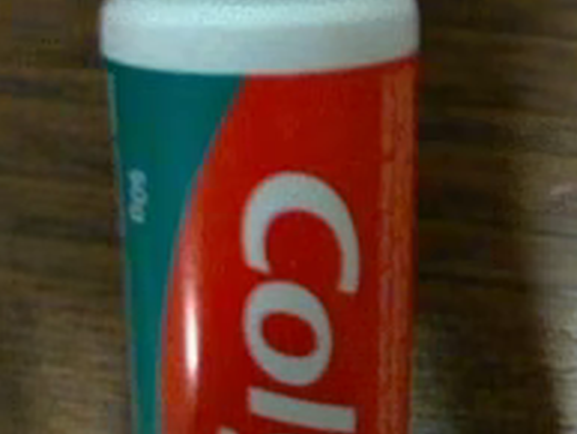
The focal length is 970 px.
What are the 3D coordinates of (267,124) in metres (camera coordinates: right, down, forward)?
(-0.001, -0.006, 0.065)

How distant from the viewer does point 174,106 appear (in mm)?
66

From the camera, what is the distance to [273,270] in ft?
0.222

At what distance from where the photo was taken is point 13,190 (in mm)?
86

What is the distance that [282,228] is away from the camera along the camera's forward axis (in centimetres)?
6.7

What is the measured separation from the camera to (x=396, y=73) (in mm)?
68

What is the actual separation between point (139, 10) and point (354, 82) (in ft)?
0.050

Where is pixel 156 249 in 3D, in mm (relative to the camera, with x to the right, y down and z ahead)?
(-9, 2, 70)

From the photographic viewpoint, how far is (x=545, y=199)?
0.083m

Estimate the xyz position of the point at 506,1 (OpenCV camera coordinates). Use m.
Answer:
(0.018, -0.017, 0.079)

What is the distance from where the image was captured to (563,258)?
8.5cm

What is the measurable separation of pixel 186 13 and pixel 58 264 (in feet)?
0.106

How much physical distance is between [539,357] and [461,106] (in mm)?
24

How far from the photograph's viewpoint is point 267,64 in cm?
6.4

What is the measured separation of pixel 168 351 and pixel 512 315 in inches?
1.29

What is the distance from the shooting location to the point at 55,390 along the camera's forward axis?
9.2 cm
